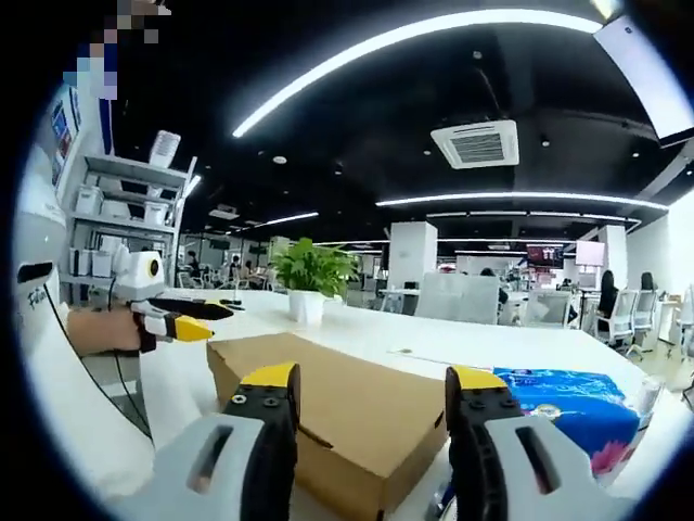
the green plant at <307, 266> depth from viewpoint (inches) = 33.0
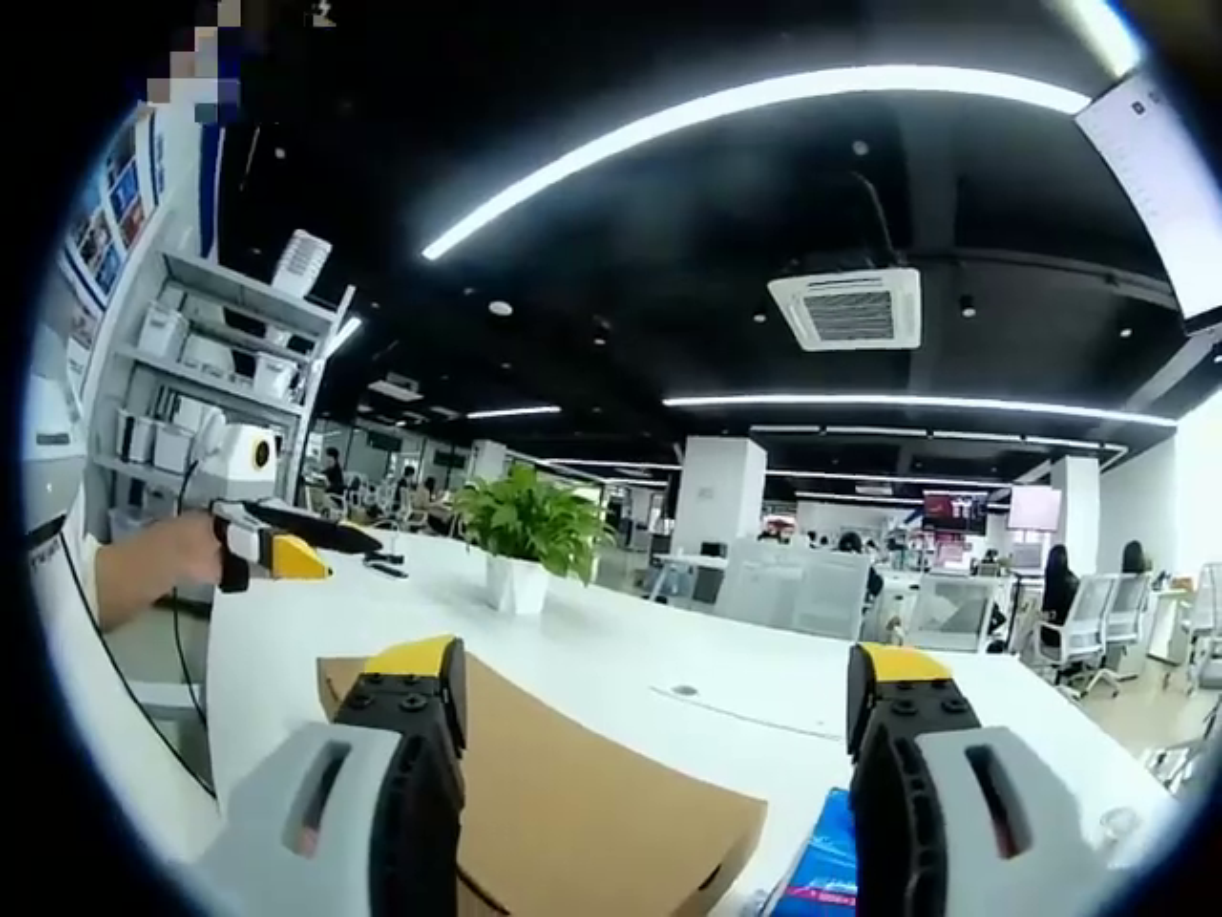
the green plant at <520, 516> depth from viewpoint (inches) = 31.4
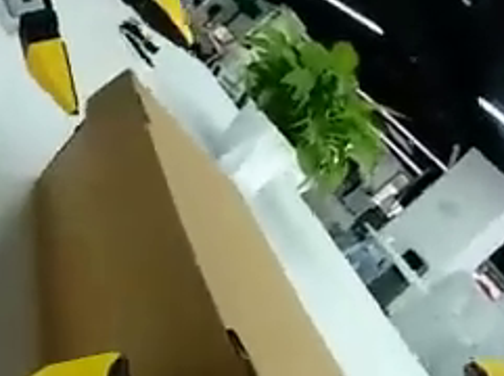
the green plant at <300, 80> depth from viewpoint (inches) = 30.1
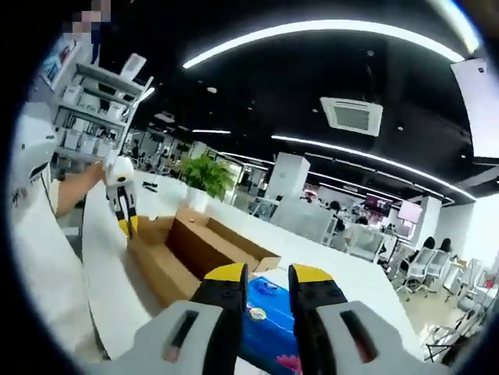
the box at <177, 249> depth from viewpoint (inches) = 15.8
